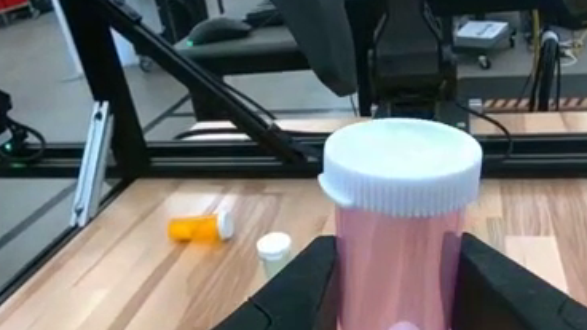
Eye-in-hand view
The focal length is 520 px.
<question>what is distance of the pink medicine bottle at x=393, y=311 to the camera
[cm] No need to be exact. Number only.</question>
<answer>9</answer>
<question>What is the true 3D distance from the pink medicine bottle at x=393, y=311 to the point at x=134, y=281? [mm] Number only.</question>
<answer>448</answer>
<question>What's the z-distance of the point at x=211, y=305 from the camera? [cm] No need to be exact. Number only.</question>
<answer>45</answer>
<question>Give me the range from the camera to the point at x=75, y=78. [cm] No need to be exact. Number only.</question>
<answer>395</answer>
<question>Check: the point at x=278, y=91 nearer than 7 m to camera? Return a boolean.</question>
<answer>True</answer>
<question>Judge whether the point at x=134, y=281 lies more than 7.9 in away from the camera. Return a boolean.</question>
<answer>True</answer>
